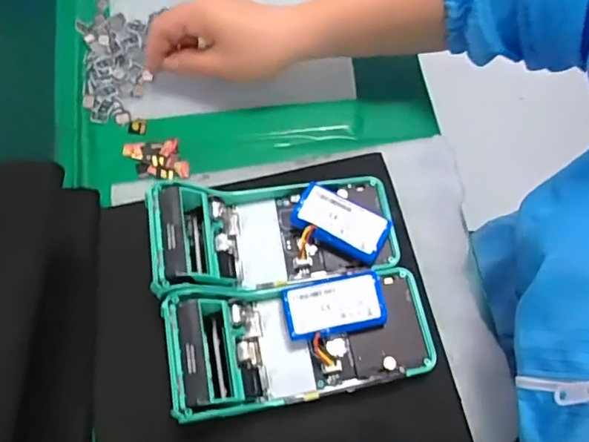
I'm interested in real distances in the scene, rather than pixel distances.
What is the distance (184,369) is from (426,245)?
20.6 cm

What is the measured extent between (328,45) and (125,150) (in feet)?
0.61

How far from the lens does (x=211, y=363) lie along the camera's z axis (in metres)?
0.35

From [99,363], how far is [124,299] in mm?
47

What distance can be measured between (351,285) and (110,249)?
19.4cm

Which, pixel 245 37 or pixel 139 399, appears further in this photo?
pixel 245 37

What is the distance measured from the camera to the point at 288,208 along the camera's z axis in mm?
394

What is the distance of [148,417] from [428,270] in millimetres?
224

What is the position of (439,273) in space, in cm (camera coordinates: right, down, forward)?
(10.8, 3.9, 39.0)

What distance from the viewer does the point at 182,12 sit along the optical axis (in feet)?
1.30

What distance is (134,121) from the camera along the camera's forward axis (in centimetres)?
44.7

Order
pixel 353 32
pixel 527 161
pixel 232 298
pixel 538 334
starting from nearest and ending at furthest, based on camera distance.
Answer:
pixel 538 334
pixel 232 298
pixel 353 32
pixel 527 161

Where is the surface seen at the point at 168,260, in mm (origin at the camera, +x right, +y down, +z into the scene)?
(-79, 25, 326)

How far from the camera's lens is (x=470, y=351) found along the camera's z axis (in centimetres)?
37.2

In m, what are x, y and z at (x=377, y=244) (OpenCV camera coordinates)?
(0.057, 0.016, 0.361)

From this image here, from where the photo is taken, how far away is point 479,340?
37.3 centimetres

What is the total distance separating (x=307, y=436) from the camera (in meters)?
0.35

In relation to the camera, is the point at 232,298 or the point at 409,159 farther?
the point at 409,159

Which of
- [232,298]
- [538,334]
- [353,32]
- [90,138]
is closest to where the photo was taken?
[538,334]

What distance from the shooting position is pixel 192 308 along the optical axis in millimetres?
314

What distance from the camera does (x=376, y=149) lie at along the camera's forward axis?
0.44 metres

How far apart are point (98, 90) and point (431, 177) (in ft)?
0.97
